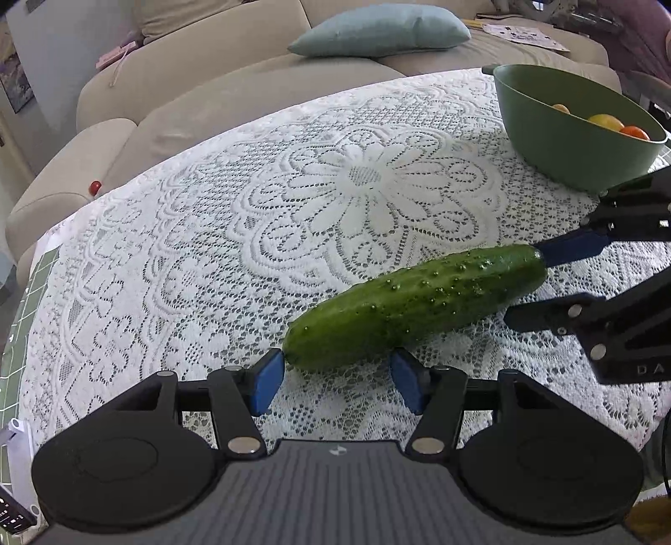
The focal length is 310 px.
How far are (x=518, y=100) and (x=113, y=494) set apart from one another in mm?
315

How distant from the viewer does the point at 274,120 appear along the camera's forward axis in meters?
0.436

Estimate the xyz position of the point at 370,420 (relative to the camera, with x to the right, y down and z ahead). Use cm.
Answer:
(1.7, 7.3, 15.0)

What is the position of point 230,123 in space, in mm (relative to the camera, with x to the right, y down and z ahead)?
(-191, -282, 489)

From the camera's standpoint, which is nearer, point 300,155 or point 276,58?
point 300,155

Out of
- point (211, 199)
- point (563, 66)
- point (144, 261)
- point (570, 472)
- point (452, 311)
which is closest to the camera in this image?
point (570, 472)

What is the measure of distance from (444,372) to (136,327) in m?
0.236

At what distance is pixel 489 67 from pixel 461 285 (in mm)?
267

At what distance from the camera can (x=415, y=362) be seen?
12.1 centimetres

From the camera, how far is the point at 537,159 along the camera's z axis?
0.225 m

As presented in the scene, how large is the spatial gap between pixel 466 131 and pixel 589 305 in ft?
0.927

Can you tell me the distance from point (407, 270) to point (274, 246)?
12.6 centimetres

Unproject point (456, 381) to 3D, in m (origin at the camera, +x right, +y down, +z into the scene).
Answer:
(0.039, 0.033, 0.093)

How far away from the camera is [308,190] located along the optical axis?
286mm

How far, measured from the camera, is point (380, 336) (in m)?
0.144

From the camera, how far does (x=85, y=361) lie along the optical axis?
0.681 ft

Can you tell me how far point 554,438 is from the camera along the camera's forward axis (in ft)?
0.168

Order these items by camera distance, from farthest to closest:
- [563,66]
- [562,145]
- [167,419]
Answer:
1. [563,66]
2. [562,145]
3. [167,419]

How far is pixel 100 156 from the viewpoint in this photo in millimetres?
616

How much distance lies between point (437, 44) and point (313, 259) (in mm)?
708

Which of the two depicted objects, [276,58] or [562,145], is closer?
[562,145]

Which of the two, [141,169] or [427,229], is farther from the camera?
[141,169]

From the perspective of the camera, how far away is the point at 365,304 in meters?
0.144
